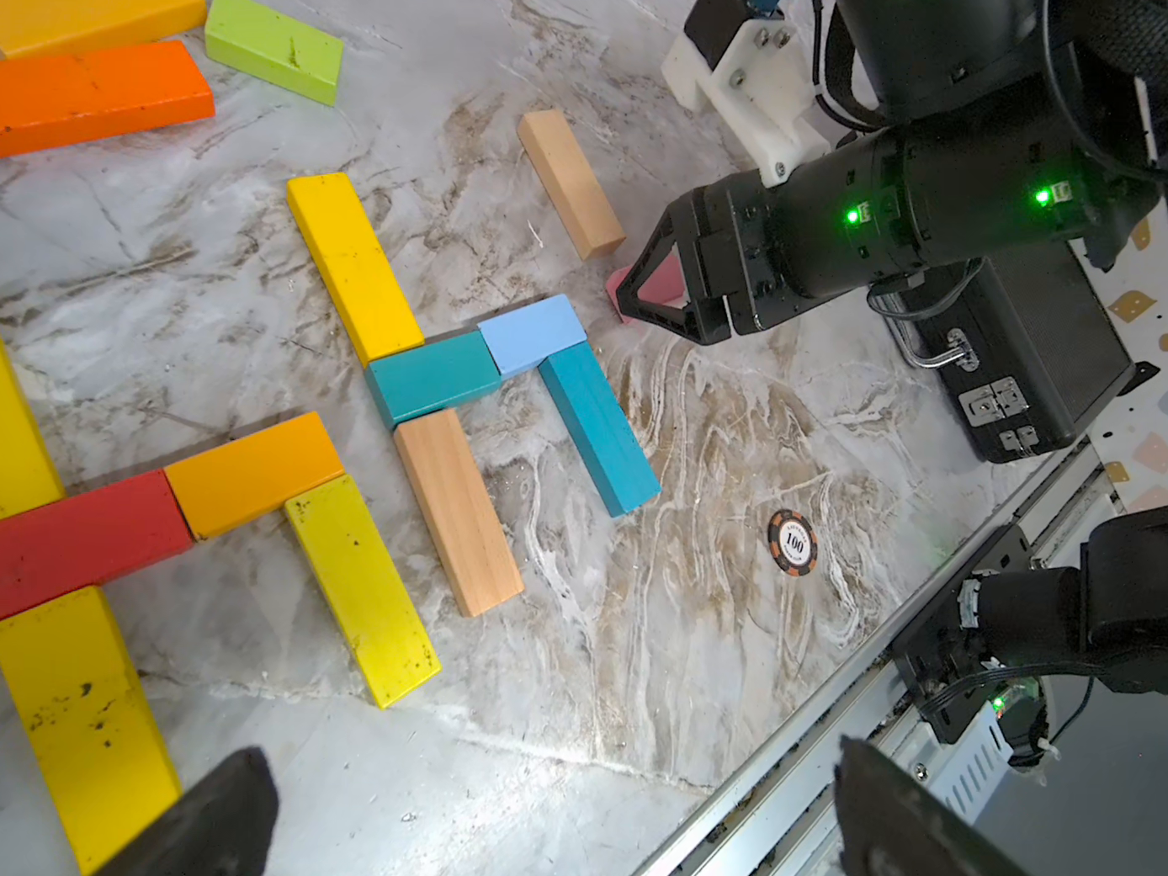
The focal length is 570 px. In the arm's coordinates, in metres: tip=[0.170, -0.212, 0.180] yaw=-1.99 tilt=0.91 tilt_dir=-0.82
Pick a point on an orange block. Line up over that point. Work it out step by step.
Orange block: pixel (78, 98)
Spot straight below the gripper: (371, 712)
Offset right in the image ~ -0.147 m
Offset up in the image ~ 0.228 m
Image right, in the arm's axes = (cos(yaw), sin(yaw)) = (cos(-1.99), sin(-1.99)) = (-0.407, -0.913)
Image up, in the arm's axes = (-sin(yaw), cos(yaw)) = (0.913, -0.407)
Move = offset right * image right + offset up * image up = -0.147 * (-0.407, -0.913) + 0.228 * (0.913, -0.407) = (0.268, 0.041) m
Goal = tip + move = (0.170, -0.212) + (0.268, 0.041) = (0.438, -0.171) m
Distance to move = sqrt(0.268**2 + 0.041**2) = 0.271 m
Lined up to begin with (within 0.02 m)? 0.271 >= 0.02, so no
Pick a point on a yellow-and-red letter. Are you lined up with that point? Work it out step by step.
Yellow-and-red letter: pixel (74, 539)
Spot straight below the gripper: (371, 712)
Offset right in the image ~ -0.110 m
Offset up in the image ~ 0.055 m
Image right, in the arm's axes = (cos(yaw), sin(yaw)) = (cos(-1.99), sin(-1.99)) = (-0.407, -0.913)
Image up, in the arm's axes = (-sin(yaw), cos(yaw)) = (0.913, -0.407)
Move = offset right * image right + offset up * image up = -0.110 * (-0.407, -0.913) + 0.055 * (0.913, -0.407) = (0.095, 0.078) m
Goal = tip + move = (0.170, -0.212) + (0.095, 0.078) = (0.265, -0.134) m
Distance to move = sqrt(0.095**2 + 0.078**2) = 0.123 m
Lined up (within 0.02 m)? 0.123 >= 0.02, so no
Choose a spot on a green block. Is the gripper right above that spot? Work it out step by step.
Green block: pixel (273, 43)
Spot straight below the gripper: (371, 712)
Offset right in the image ~ -0.082 m
Offset up in the image ~ 0.293 m
Image right, in the arm's axes = (cos(yaw), sin(yaw)) = (cos(-1.99), sin(-1.99)) = (-0.407, -0.913)
Image up, in the arm's axes = (-sin(yaw), cos(yaw)) = (0.913, -0.407)
Move = offset right * image right + offset up * image up = -0.082 * (-0.407, -0.913) + 0.293 * (0.913, -0.407) = (0.301, -0.044) m
Goal = tip + move = (0.170, -0.212) + (0.301, -0.044) = (0.471, -0.256) m
Distance to move = sqrt(0.301**2 + (-0.044)**2) = 0.304 m
Lined up (within 0.02 m)? 0.304 >= 0.02, so no
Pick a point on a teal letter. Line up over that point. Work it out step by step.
Teal letter: pixel (430, 378)
Spot straight below the gripper: (371, 712)
Offset right in the image ~ 0.009 m
Offset up in the image ~ 0.139 m
Image right, in the arm's axes = (cos(yaw), sin(yaw)) = (cos(-1.99), sin(-1.99)) = (-0.407, -0.913)
Image up, in the arm's axes = (-sin(yaw), cos(yaw)) = (0.913, -0.407)
Move = offset right * image right + offset up * image up = 0.009 * (-0.407, -0.913) + 0.139 * (0.913, -0.407) = (0.123, -0.065) m
Goal = tip + move = (0.170, -0.212) + (0.123, -0.065) = (0.293, -0.277) m
Distance to move = sqrt(0.123**2 + (-0.065)**2) = 0.139 m
Lined up to begin with (within 0.02 m)? 0.139 >= 0.02, so no
